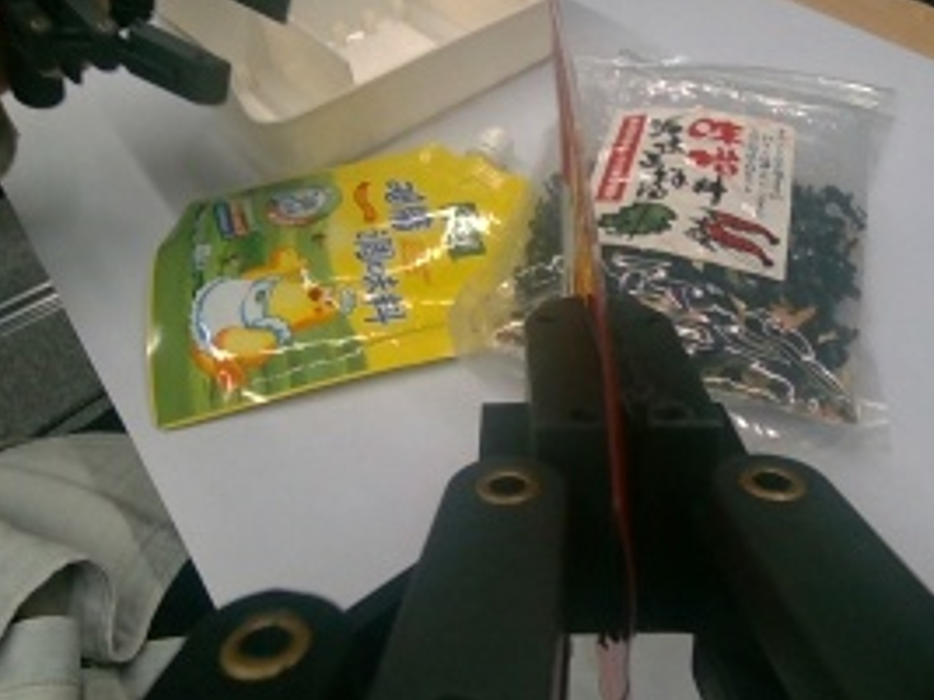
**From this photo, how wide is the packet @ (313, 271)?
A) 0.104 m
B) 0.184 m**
B) 0.184 m

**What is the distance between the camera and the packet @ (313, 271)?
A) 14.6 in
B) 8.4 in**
A) 14.6 in

